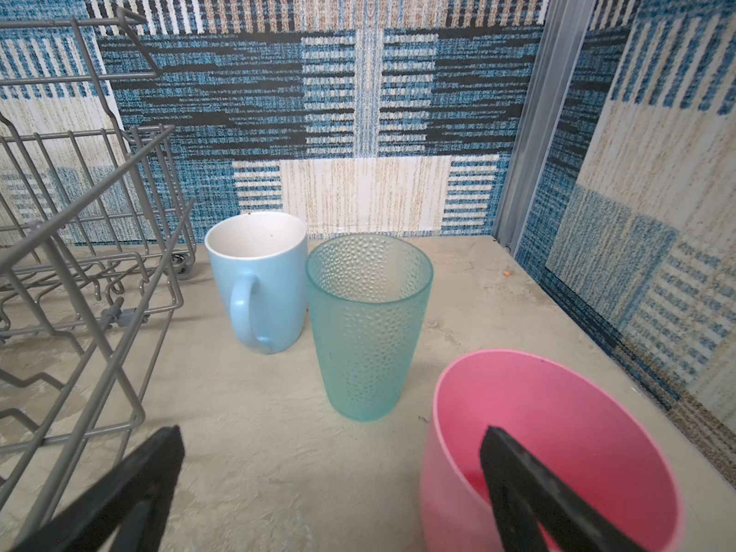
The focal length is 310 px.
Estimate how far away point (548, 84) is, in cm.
39.1
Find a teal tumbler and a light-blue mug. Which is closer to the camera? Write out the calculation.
Teal tumbler: at (380, 320), depth ≈ 16.8 cm
Light-blue mug: at (257, 244), depth ≈ 29.9 cm
Depths: 16.8 < 29.9
Answer: teal tumbler
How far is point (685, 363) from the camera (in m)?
0.27
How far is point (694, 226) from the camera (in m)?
0.26
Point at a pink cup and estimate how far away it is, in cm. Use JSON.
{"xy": [508, 389], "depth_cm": 15.7}
